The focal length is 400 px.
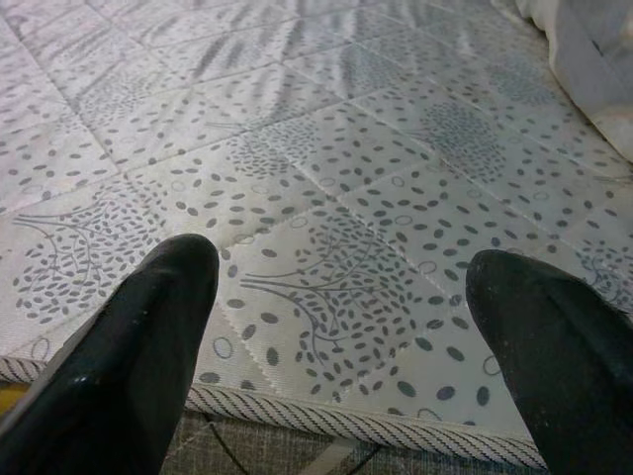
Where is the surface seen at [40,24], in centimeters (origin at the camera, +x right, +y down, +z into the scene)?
(-32.6, -24.6, 46.6)

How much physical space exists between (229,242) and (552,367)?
7.36 inches

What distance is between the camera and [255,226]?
9.48 inches

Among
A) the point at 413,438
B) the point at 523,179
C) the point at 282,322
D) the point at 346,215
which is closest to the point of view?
the point at 413,438

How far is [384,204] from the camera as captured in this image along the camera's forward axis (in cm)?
25.9

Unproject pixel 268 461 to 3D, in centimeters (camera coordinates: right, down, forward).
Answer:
(-2.2, 9.4, 16.8)

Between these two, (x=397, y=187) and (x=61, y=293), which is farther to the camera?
(x=397, y=187)

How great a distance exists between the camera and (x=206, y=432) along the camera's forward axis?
17.0cm

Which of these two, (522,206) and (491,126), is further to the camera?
(491,126)

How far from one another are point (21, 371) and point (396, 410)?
16.5cm

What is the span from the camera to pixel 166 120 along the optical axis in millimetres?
322

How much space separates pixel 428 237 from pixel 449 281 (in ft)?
0.11

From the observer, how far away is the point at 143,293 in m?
0.07

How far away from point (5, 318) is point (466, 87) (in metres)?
0.40

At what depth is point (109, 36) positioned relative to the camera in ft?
1.46

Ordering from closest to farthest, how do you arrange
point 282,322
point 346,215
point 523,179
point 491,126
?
point 282,322 < point 346,215 < point 523,179 < point 491,126

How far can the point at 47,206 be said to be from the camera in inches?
9.77

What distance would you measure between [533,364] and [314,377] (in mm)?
119

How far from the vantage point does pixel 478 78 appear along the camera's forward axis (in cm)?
40.6

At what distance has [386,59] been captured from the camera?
1.388 ft

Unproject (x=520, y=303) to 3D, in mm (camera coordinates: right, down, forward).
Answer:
(39, 13, 79)

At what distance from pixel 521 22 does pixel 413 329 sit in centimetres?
51.3

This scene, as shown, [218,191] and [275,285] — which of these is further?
[218,191]
